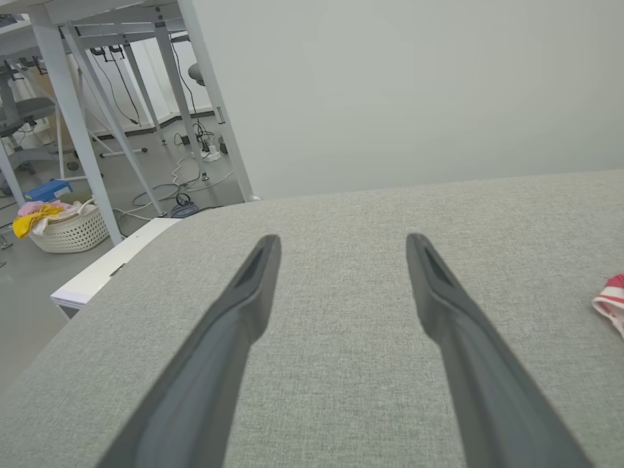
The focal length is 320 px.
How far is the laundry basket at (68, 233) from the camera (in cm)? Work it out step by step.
Actual size ≈ 13.4 cm
Opposite edges: (62, 219), (78, 252)
Apparent size = sqrt((78 - 62)^2 + (252 - 219)^2) = 37 px
Depth = focal length * actual size / apparent size = 320 * 13.4 / 37 = 115.9 cm
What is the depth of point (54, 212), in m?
1.22
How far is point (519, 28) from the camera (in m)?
0.50
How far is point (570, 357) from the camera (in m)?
0.19
